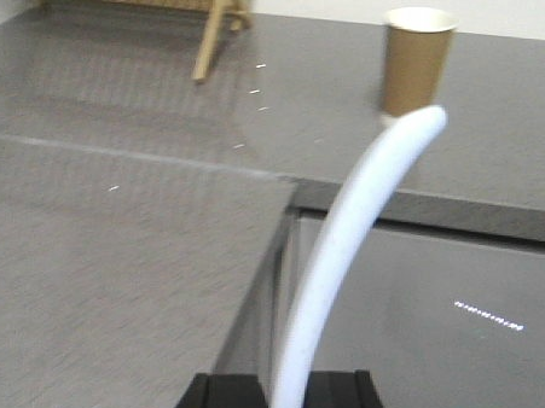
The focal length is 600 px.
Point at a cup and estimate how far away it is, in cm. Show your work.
Location: (419, 33)
Edge pixels: (386, 61), (444, 63)
Size in the image = √((444 - 386)² + (63 - 61)²) = 58 px
Actual size ≈ 7.0 cm
Distance = focal length × actual size / size in the image = 600 × 7.0 / 58 = 72.4 cm
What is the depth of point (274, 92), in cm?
88.5
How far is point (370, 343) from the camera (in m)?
0.836
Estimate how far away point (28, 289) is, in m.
0.523
